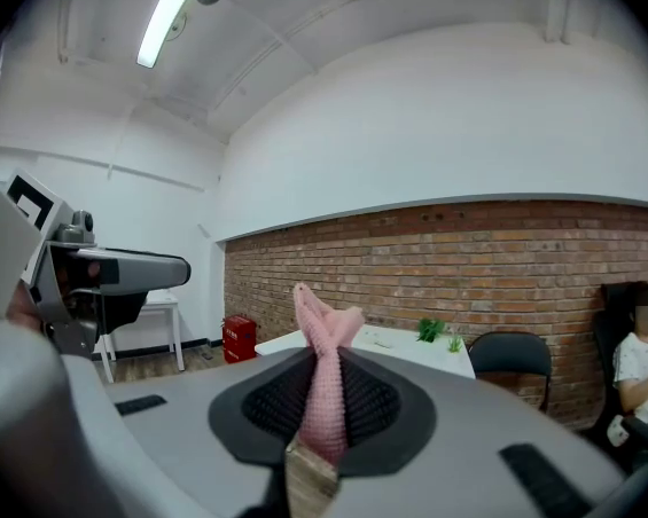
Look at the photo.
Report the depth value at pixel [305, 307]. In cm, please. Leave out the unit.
12.5
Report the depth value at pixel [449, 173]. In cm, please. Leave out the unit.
67.1
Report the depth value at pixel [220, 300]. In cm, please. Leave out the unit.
212.8
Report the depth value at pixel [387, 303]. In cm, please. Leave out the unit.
94.3
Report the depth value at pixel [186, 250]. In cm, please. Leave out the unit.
188.9
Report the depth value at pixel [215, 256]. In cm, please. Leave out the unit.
210.7
